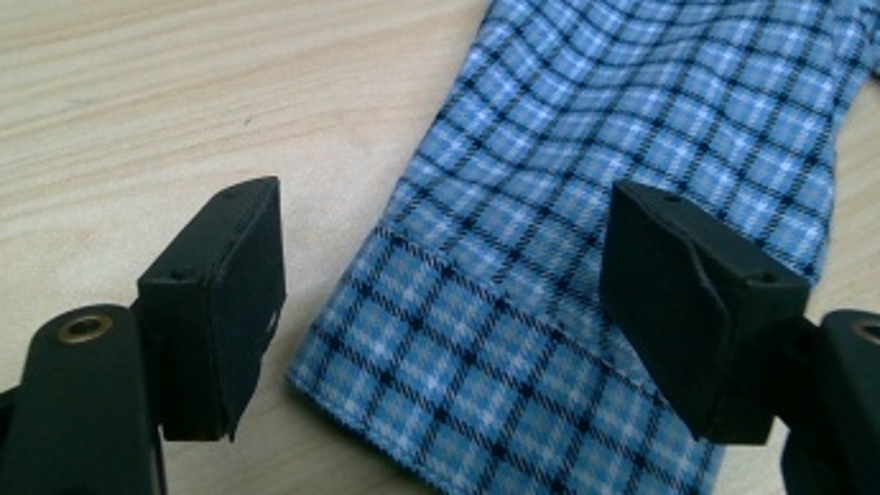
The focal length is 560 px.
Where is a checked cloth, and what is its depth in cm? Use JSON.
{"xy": [702, 8], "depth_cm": 14.7}
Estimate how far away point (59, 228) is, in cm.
11.9
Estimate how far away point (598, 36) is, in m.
0.147
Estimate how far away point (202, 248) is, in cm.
7.2
